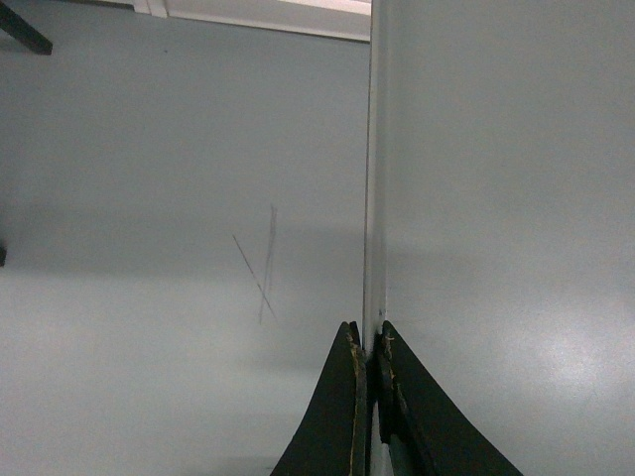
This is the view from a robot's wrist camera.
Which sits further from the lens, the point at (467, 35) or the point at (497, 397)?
Looking at the point at (497, 397) and the point at (467, 35), the one further back is the point at (467, 35).
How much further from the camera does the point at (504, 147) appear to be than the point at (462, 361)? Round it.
Along the optical axis, the point at (504, 147) is offset behind the point at (462, 361) by 2 cm.
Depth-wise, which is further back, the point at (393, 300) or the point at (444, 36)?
Of the pair the point at (393, 300) and the point at (444, 36), the one farther out is the point at (444, 36).
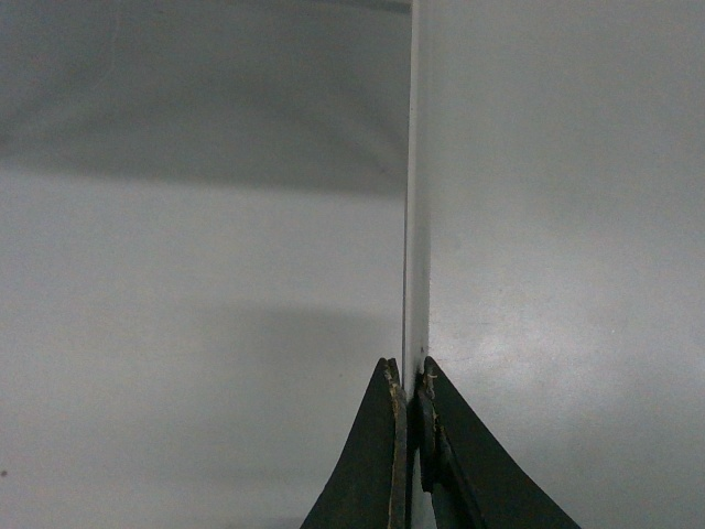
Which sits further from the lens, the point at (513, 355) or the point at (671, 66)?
Looking at the point at (671, 66) and the point at (513, 355), the one further back is the point at (671, 66).
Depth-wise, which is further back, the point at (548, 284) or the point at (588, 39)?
Of the pair the point at (548, 284) and the point at (588, 39), the one farther out is the point at (588, 39).
